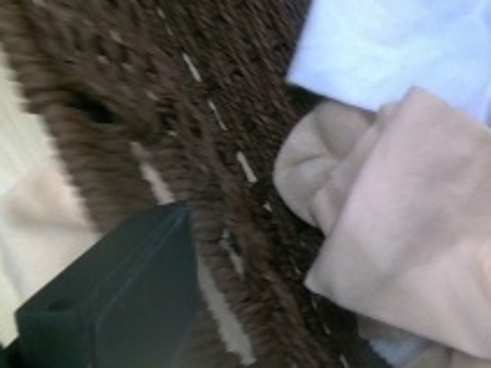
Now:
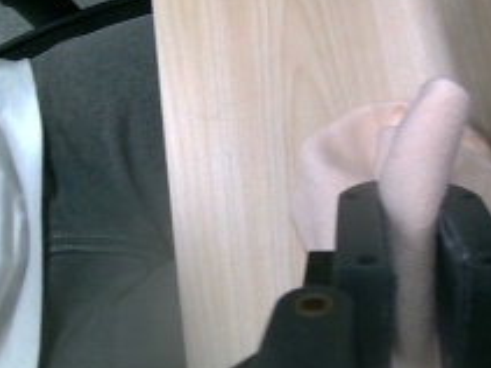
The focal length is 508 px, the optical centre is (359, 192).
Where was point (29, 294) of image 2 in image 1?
out of view
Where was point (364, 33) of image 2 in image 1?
hidden
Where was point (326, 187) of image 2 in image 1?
[21, 248]
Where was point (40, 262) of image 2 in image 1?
out of view
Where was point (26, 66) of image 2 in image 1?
out of view
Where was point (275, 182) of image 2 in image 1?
out of view
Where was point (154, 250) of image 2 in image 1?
out of view
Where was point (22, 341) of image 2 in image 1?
out of view
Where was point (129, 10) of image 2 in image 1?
out of view
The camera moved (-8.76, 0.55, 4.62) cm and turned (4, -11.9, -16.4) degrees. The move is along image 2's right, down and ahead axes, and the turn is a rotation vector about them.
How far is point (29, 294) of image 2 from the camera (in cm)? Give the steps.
Same point in image 1: out of view, so can't triangulate
Estimated depth ~ 29.0 cm
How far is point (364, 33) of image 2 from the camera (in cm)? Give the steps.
Same point in image 1: hidden, so can't triangulate
Estimated depth ~ 22.2 cm
